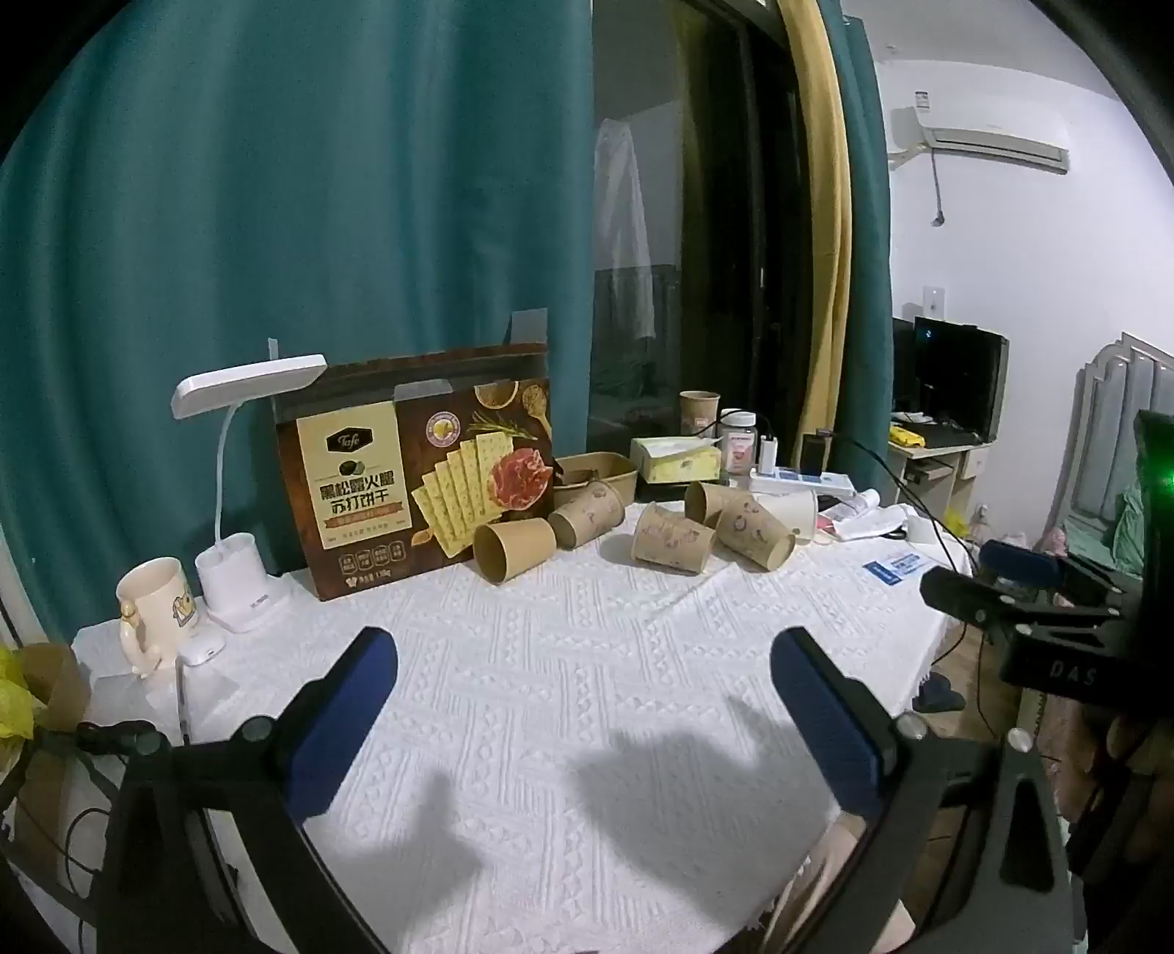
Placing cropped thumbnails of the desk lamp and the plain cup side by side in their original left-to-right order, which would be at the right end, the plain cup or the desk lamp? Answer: the plain cup
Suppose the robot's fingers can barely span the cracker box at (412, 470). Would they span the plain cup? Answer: yes
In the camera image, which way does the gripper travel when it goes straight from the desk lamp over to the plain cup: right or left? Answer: right
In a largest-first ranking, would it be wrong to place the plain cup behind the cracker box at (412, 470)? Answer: no
